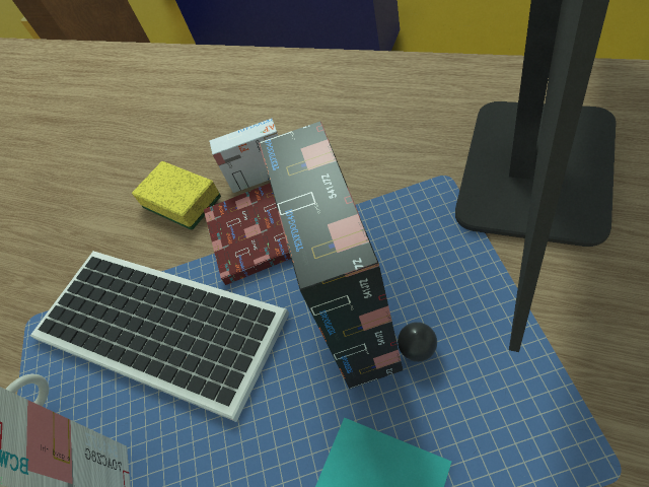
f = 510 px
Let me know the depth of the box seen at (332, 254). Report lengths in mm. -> 367 mm
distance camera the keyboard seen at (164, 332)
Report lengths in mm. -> 589 mm
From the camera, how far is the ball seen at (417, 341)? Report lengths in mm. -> 496 mm
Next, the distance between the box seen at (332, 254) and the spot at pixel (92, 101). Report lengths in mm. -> 746 mm
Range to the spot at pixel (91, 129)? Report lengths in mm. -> 875 mm
